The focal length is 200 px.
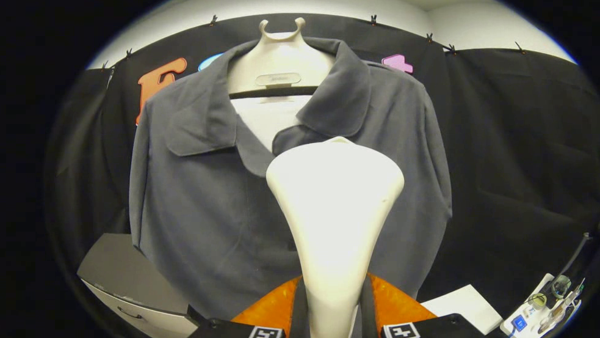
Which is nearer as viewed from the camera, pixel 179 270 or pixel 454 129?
pixel 179 270

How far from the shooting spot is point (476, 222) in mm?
690

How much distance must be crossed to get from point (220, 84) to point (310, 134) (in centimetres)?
13.7

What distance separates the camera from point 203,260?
0.698ft

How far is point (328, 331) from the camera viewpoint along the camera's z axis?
0.089m

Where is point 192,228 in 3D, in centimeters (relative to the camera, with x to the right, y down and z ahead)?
(-14.3, 8.0, 21.5)

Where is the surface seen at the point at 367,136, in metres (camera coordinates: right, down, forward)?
(0.079, -0.046, 0.223)

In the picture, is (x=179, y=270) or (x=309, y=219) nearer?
(x=309, y=219)

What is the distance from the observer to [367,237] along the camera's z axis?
112 millimetres

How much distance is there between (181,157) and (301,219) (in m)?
0.191

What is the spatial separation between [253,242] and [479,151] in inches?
44.09

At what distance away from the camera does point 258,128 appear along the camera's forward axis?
219 millimetres

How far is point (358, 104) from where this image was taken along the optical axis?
8.65 inches

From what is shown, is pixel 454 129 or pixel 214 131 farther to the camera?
pixel 454 129

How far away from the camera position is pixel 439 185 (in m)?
0.230

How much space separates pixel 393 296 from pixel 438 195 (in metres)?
0.207

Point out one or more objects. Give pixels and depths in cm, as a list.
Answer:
- steamer (334,212): 11.8 cm
- grey shirt (213,212): 22.2 cm

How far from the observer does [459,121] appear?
817 mm
